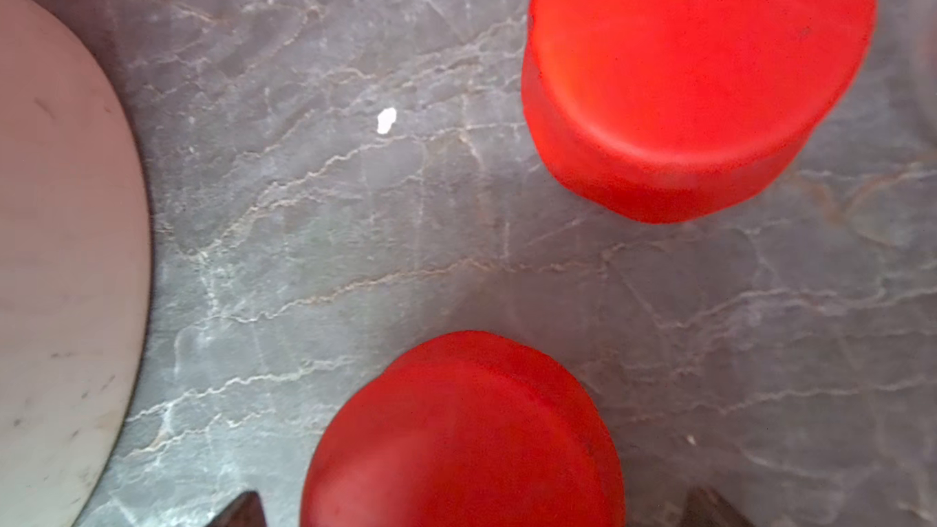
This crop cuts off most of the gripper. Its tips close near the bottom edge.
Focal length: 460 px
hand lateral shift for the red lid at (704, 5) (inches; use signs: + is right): 1.7
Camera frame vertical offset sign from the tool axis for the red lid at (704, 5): up
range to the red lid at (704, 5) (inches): 3.5
